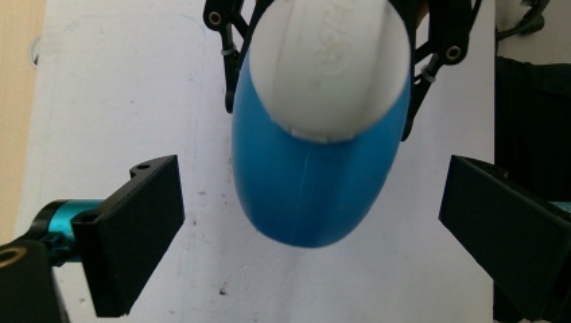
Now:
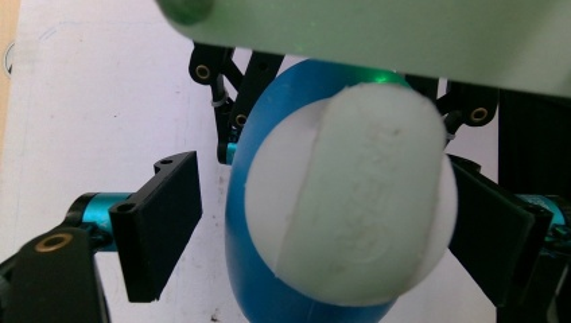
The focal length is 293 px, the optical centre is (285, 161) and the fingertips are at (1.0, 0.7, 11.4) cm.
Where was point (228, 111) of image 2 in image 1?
[235, 60]
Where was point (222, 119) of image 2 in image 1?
[231, 66]
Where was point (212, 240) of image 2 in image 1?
[221, 217]
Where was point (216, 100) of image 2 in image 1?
[225, 49]
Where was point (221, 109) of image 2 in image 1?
[229, 58]
